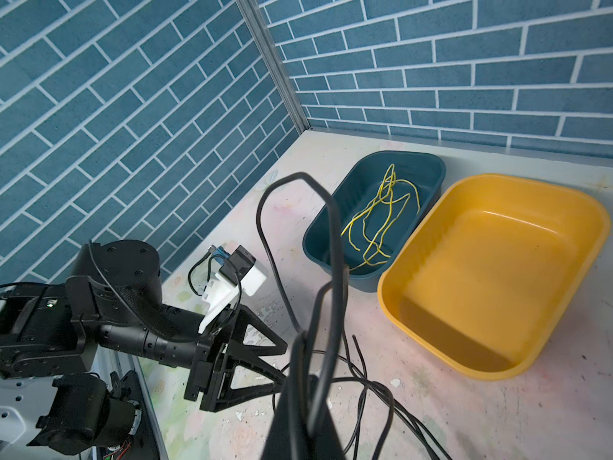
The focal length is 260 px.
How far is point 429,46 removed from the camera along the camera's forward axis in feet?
1.515

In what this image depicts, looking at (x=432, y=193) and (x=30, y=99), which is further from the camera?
(x=30, y=99)

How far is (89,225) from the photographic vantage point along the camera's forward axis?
22.42 inches

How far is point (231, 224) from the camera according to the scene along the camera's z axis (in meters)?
0.688

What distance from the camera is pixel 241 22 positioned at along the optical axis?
668 millimetres

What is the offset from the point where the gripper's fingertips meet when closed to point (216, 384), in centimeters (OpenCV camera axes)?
(-8.6, 8.9, 15.6)

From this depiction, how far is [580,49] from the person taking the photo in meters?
0.347

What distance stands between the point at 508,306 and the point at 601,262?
11.5cm

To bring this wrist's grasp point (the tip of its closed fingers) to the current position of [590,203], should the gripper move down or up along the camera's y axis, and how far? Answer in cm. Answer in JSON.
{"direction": "up", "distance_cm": 8.2}

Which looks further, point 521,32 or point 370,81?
point 370,81

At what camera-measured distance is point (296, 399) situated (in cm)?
7.8

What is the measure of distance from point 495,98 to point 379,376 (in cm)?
45.5

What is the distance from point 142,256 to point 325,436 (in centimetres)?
24.0

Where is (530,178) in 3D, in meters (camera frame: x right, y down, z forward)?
(0.347, -0.075, 0.416)

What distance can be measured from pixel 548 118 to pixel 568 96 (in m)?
0.038

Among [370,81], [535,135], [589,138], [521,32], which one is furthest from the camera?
[370,81]

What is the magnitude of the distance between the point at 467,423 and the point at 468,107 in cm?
47.2

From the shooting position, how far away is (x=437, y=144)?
0.567 meters

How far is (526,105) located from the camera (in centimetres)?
42.6

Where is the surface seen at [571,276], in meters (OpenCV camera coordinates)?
(0.308, 0.050, 0.308)

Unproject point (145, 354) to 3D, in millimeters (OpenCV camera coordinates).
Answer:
(-173, 125, 266)

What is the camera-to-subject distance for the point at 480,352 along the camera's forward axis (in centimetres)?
30.6

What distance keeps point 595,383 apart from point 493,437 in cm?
11.0

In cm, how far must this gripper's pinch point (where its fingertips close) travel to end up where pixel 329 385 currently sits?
1.7

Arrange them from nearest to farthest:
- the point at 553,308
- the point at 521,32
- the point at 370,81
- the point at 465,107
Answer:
the point at 553,308, the point at 521,32, the point at 465,107, the point at 370,81

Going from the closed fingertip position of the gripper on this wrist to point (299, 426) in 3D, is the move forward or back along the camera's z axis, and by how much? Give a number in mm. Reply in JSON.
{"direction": "back", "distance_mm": 24}
